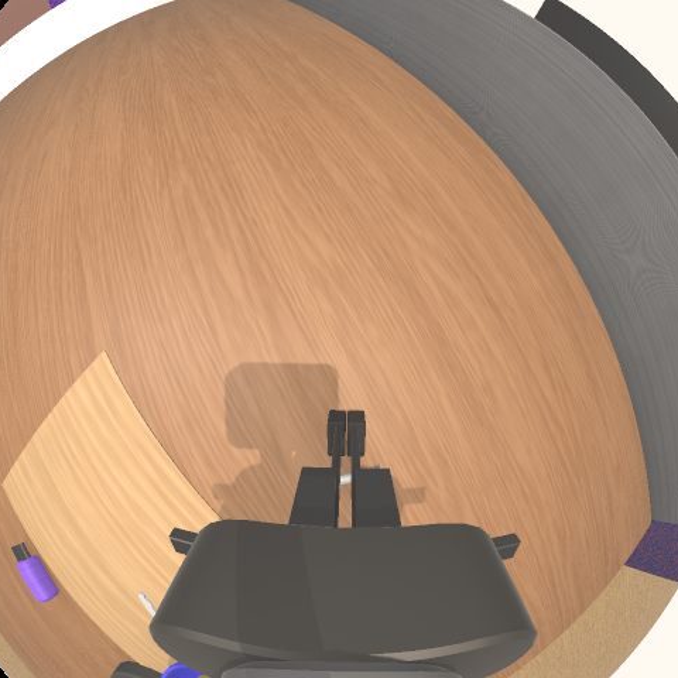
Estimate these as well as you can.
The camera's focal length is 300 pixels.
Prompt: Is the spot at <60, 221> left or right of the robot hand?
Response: left

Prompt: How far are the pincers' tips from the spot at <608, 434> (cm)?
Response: 27.8

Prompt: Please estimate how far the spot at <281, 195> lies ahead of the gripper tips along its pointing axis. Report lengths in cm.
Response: 6.9

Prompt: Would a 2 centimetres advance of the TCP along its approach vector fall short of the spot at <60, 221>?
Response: yes

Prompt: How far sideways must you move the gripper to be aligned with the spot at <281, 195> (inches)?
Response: left: 2.1

